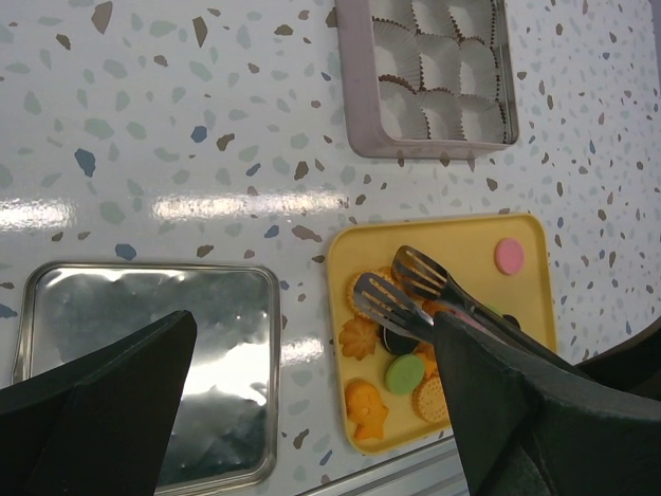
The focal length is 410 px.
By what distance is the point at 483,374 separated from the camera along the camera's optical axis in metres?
0.099

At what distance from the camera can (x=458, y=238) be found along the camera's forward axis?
465 millimetres

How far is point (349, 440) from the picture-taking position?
378 mm

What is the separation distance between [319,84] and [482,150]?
0.620ft

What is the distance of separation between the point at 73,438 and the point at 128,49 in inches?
13.27

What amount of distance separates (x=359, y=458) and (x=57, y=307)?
29.4 centimetres

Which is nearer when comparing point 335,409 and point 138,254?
point 138,254

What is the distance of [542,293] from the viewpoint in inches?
20.40

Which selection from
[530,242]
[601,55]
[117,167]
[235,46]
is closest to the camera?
[117,167]

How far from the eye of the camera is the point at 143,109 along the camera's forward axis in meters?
0.331

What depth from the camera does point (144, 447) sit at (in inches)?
4.19

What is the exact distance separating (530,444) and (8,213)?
13.53 inches

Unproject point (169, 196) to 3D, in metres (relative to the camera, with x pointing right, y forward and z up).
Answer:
(-0.131, 0.336, 0.042)

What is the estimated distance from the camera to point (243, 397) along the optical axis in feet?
1.150

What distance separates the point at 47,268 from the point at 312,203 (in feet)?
0.713

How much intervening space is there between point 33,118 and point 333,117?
246mm

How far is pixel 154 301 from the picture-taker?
0.325m

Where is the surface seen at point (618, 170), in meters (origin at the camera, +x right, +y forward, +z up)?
(0.439, 0.618, 0.118)

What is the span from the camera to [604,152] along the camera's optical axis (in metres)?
0.603

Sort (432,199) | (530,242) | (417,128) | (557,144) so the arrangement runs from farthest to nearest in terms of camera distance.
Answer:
1. (557,144)
2. (530,242)
3. (432,199)
4. (417,128)

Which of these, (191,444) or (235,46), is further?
(235,46)

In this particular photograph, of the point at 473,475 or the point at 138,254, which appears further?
the point at 138,254

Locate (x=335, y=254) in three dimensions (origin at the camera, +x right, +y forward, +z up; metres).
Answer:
(0.005, 0.397, -0.006)
